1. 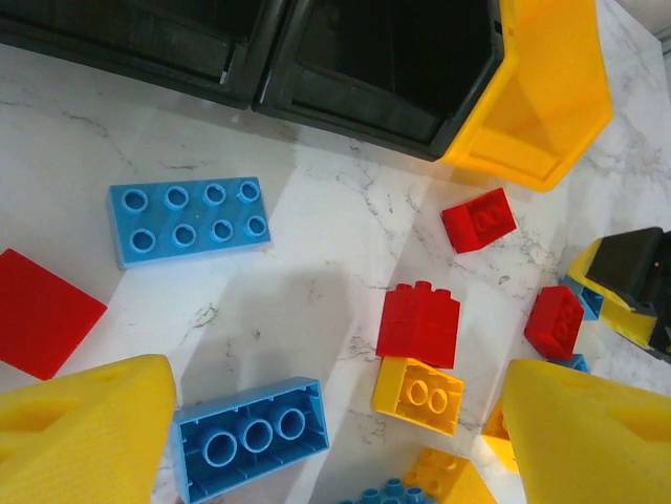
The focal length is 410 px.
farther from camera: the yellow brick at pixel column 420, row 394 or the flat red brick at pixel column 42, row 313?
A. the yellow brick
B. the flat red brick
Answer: A
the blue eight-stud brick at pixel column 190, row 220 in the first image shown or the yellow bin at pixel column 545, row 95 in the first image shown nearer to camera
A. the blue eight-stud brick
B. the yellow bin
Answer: A
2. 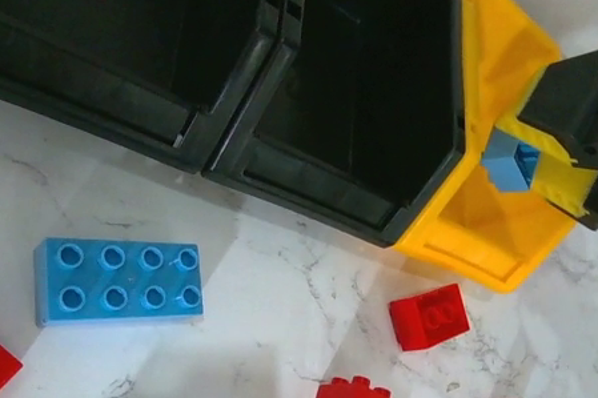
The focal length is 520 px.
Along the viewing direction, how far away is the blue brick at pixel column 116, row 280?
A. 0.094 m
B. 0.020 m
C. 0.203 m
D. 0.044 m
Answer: C
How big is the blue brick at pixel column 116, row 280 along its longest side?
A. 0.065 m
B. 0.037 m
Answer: A
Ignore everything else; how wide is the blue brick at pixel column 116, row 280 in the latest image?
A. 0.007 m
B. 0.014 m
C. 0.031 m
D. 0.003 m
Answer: C
